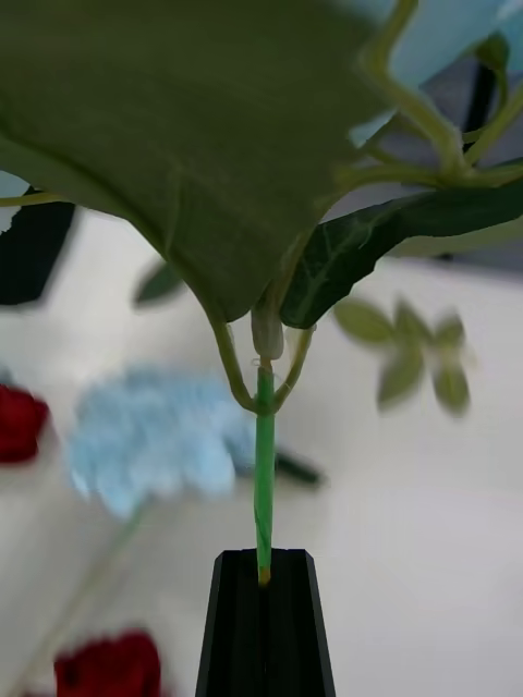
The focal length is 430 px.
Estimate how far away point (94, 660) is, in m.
0.266
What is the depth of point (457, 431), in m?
0.349
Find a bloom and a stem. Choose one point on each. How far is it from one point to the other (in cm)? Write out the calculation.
Bloom: at (135, 437), depth ≈ 26.5 cm
Stem: at (48, 647), depth ≈ 32.5 cm
Difference in the image plane ≈ 19.4 cm
Depth difference = 32.5 - 26.5 = 6.0 cm
Total distance = √(difference in the image plane² + depth difference²) = √(19.4² + 6.0²) = 20.3 cm
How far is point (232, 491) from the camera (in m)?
0.358
